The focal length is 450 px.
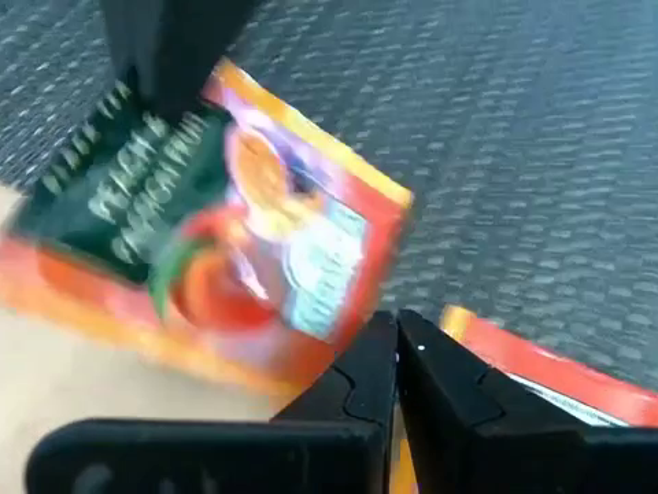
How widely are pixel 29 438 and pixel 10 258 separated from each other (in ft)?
0.153

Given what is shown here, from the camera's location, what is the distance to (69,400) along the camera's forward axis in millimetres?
105

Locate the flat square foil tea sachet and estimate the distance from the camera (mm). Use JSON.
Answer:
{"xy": [204, 240], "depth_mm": 96}

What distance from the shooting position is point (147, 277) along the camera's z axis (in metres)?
0.091

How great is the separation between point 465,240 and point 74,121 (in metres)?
0.119

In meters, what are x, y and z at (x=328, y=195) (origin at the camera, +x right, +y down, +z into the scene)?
(0.000, -0.013, 0.110)

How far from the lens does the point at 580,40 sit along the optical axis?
0.548 ft

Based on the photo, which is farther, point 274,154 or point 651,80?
point 651,80

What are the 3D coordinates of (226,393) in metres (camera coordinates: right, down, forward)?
(-0.026, 0.037, 0.111)

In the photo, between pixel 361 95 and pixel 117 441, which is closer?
pixel 117 441

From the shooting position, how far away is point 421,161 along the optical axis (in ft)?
0.461

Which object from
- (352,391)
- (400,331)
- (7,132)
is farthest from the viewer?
(7,132)

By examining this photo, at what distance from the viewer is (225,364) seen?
96 mm

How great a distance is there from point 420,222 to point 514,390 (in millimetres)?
73

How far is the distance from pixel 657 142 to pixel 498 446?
157 mm

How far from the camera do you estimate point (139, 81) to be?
8.9 centimetres

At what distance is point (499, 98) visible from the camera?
0.153 metres

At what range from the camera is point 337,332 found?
0.106m
